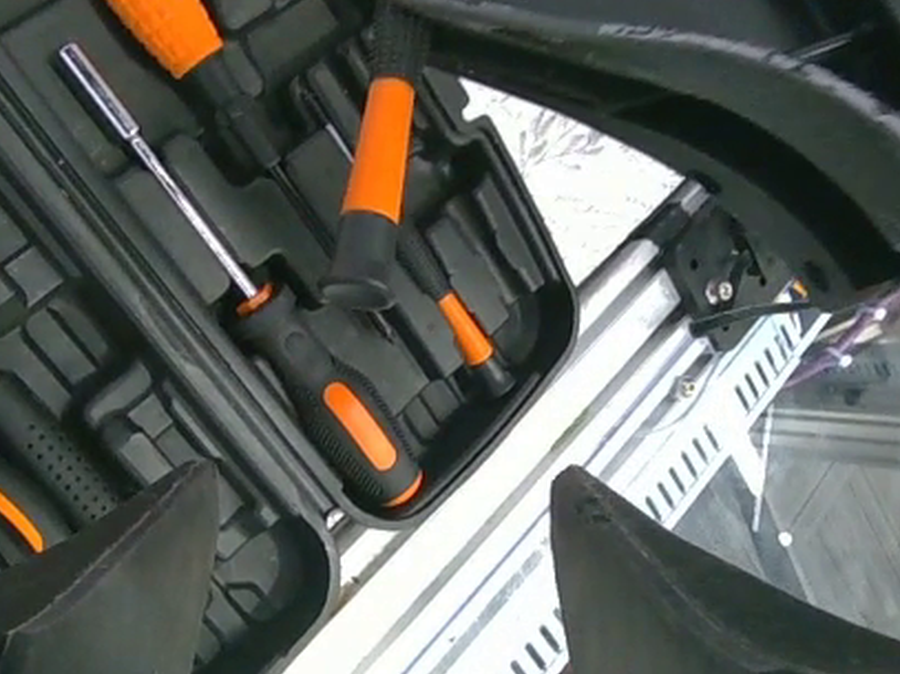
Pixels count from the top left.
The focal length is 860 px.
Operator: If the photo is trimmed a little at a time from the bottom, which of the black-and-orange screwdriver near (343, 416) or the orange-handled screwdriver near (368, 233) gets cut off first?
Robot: the black-and-orange screwdriver
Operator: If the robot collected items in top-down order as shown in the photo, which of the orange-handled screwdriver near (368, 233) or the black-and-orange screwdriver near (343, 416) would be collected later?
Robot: the black-and-orange screwdriver
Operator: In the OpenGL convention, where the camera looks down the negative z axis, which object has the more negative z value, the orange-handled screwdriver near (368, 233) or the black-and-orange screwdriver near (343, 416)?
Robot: the black-and-orange screwdriver
